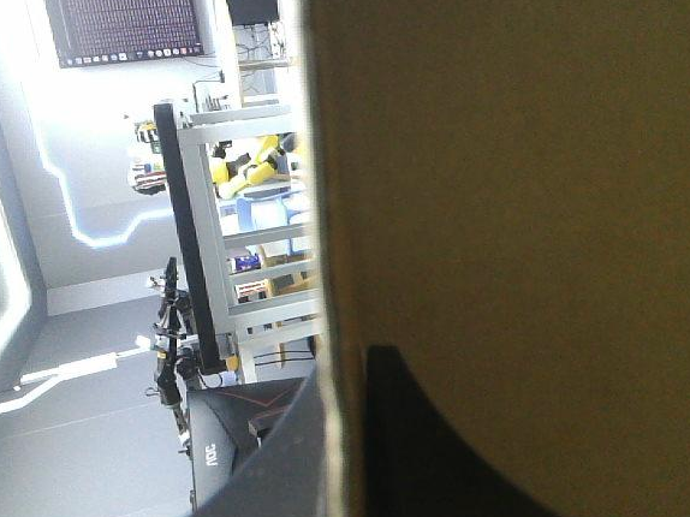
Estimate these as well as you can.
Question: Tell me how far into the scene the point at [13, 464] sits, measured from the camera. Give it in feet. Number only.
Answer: 9.5

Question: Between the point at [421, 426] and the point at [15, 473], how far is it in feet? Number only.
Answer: 10.9

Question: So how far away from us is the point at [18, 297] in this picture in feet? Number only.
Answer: 12.6

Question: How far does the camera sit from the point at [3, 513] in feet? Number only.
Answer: 8.8

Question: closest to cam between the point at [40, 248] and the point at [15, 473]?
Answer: point at [15, 473]

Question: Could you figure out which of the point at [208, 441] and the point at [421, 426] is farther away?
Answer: point at [208, 441]

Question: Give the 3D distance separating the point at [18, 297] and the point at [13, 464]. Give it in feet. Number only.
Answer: 4.2

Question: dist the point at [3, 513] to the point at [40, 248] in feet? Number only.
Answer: 6.2

